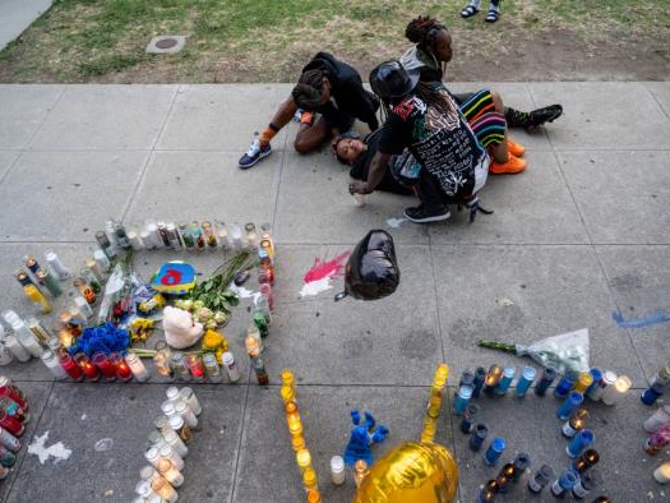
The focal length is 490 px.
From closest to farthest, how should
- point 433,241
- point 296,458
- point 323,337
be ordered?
point 296,458
point 323,337
point 433,241

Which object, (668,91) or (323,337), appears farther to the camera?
(668,91)

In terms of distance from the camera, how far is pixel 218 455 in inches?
120

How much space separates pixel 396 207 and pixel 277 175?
4.15 ft

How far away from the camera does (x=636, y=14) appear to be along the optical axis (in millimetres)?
7036

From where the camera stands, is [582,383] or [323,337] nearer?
[582,383]

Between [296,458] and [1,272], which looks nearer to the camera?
[296,458]

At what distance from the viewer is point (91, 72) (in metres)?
6.48

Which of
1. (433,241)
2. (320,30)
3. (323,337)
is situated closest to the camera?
(323,337)

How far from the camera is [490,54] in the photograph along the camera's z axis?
6467 mm

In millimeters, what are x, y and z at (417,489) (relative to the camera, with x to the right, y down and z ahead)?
(270, 773, 1583)

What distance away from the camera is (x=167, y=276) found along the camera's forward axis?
3925 mm

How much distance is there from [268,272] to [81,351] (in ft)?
4.55

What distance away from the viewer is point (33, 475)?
3005 mm

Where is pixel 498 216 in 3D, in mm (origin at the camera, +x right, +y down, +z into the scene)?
(1485, -319, 4413)

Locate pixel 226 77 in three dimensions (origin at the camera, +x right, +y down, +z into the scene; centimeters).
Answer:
(-139, -224, 631)

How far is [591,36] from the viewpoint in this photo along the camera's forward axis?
6680mm

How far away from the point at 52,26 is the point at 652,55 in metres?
8.48

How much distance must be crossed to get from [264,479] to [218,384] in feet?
2.37

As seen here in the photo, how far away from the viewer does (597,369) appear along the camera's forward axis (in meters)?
3.12

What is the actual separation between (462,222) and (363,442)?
7.43 feet

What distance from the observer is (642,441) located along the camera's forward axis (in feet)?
9.78

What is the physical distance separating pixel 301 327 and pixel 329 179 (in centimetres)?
180
